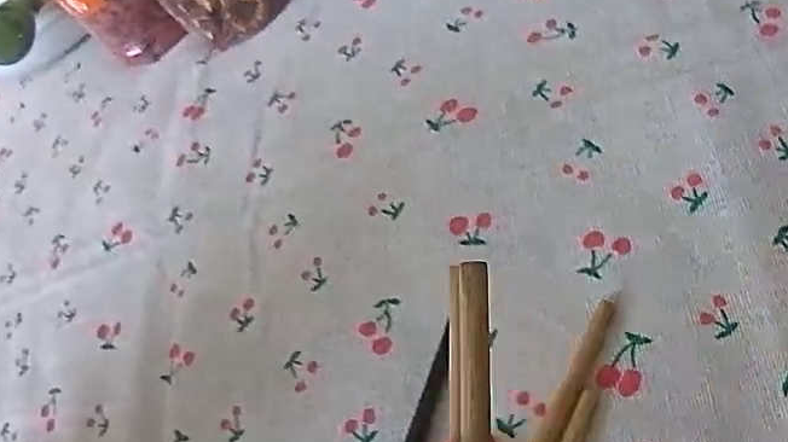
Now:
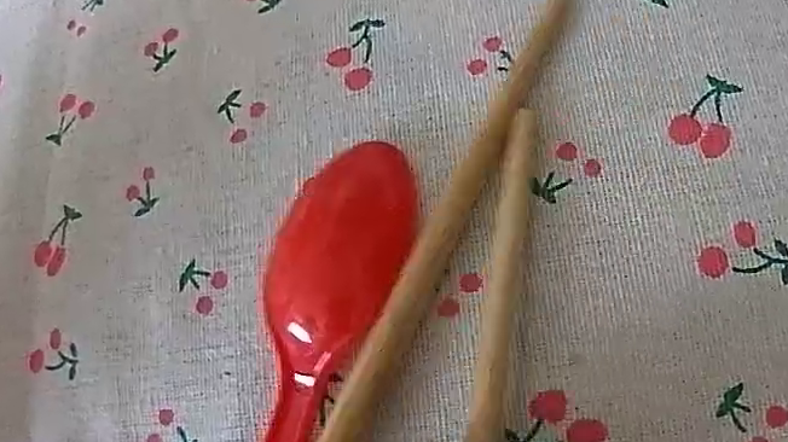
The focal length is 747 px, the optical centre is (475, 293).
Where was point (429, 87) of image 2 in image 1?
[431, 352]
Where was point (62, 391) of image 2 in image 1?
out of view
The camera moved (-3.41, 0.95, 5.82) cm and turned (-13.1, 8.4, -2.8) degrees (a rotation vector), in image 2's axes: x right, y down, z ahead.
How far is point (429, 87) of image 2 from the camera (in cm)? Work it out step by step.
Match in image 1: (431, 352)
Lens distortion: small
With the camera's turn undone = (431, 352) rotated by (13.1, -8.4, 2.8) degrees = (319, 174)
Disparity in x = 319 − 429 = -110 px
Pixels from centre = 319 − 475 = -156 px
Depth = (focal length × move right − pixels from centre × move ahead) ÷ disparity = (747 × (-3.41) − (-156) × 5.82) ÷ (-110) = (-2547.27 − (-907.92)) ÷ (-110) = -1639.35 ÷ (-110) = 14.9 cm
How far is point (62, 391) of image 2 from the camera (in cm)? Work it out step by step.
Match in image 1: out of view, so can't triangulate
Depth by eye ≈ 15.1 cm
